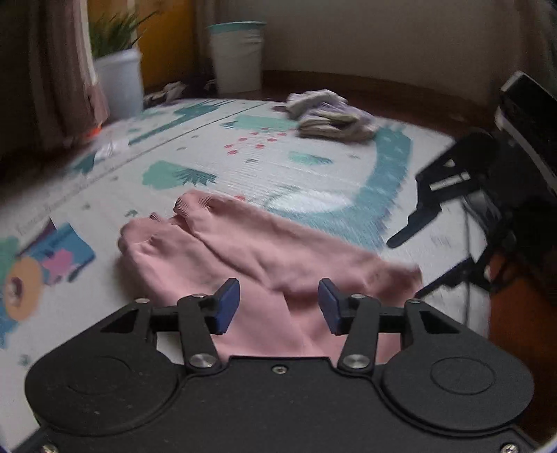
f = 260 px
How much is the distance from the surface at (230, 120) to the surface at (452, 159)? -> 76.0 centimeters
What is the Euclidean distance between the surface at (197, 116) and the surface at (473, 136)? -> 94.4 centimeters
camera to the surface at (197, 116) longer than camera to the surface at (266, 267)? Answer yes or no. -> Yes
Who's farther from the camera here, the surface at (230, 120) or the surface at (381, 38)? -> The surface at (381, 38)
